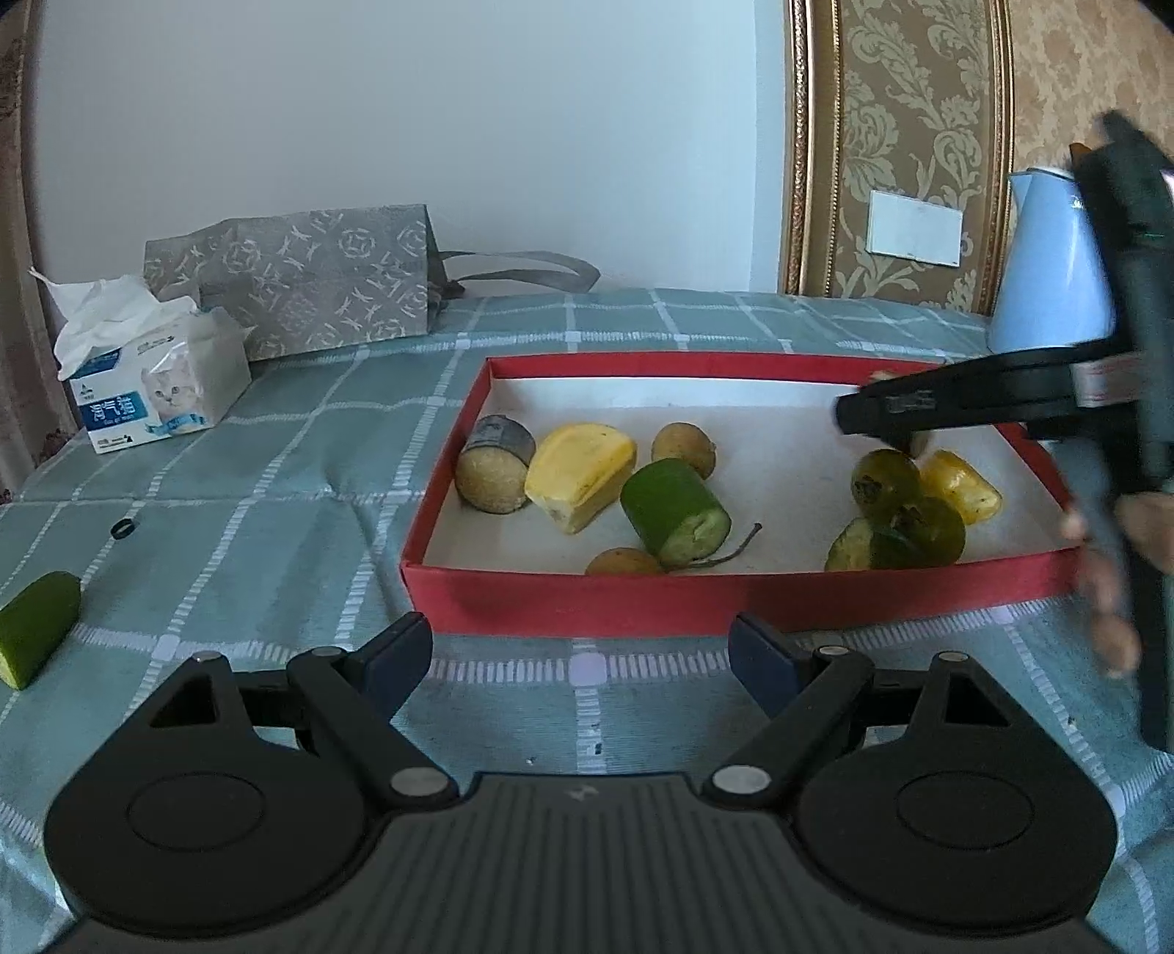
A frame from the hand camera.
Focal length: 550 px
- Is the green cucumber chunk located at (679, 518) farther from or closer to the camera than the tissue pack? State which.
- Closer.
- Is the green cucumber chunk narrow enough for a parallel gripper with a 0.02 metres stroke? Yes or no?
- No.
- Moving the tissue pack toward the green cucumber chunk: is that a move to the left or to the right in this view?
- Right.
